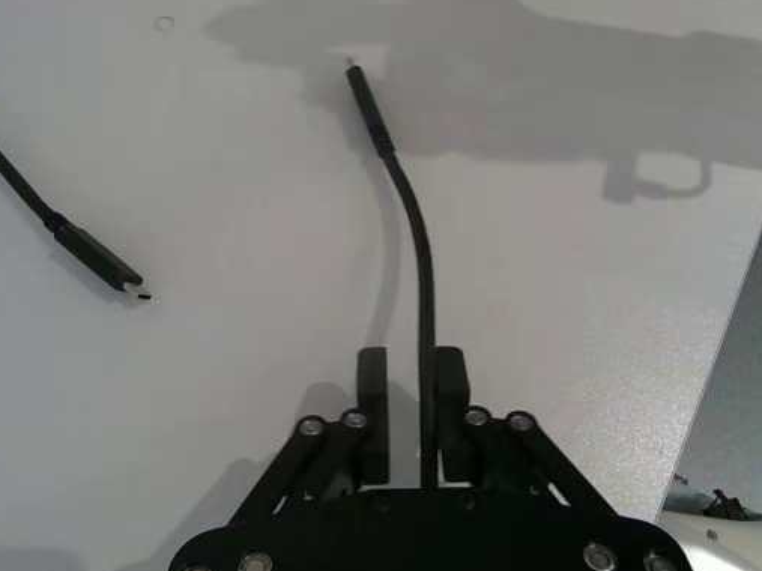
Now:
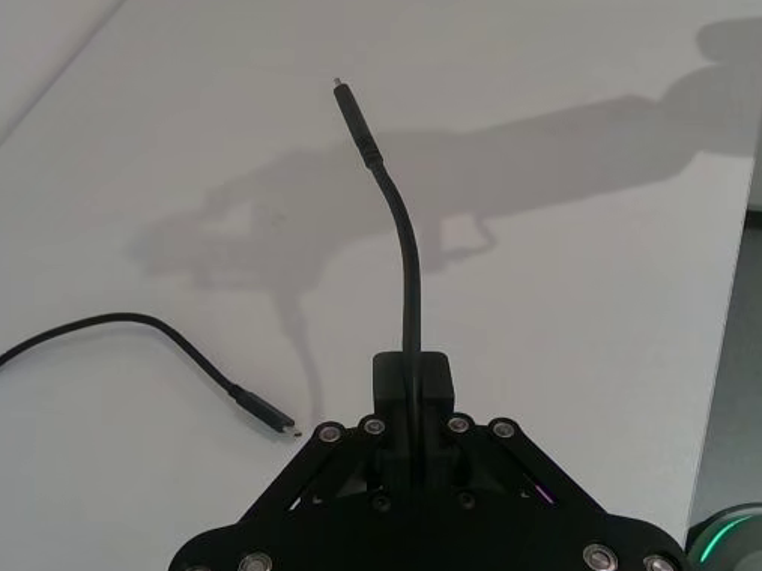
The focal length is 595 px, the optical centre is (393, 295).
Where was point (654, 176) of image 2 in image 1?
[686, 88]
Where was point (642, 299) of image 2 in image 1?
[646, 238]
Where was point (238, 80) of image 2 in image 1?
out of view
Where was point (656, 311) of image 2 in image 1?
[659, 256]
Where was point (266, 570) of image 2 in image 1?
on the gripper
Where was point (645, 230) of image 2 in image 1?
[664, 152]
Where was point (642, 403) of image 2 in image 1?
[624, 370]
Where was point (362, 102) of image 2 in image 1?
out of view
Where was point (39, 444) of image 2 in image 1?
out of view
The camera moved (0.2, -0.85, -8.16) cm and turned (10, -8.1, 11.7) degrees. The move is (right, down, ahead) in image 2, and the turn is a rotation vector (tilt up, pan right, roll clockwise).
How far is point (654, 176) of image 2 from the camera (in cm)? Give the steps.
In image 1: (686, 88)
Lens distortion: small
With the camera's turn undone = (686, 88) rotated by (-10, 8.1, -11.7) degrees = (738, 123)
Shift in x = 738 - 654 = 84 px
Pixels from centre = 738 - 393 = 345 px
Depth = (focal length * move right - pixels from centre * move ahead) / shift = (595 * 0.2 - 345 * (-8.16)) / 84 = (119 - (-2815.2)) / 84 = 2934.2 / 84 = 34.9 cm
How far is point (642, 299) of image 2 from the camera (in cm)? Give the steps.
In image 1: (646, 238)
Lens distortion: small
With the camera's turn undone = (646, 238) rotated by (-10, 8.1, -11.7) degrees = (741, 279)
Shift in x = 741 - 642 = 99 px
Pixels from centre = 741 - 393 = 348 px
Depth = (focal length * move right - pixels from centre * move ahead) / shift = (595 * 0.2 - 348 * (-8.16)) / 99 = (119 - (-2839.68)) / 99 = 2958.68 / 99 = 29.9 cm
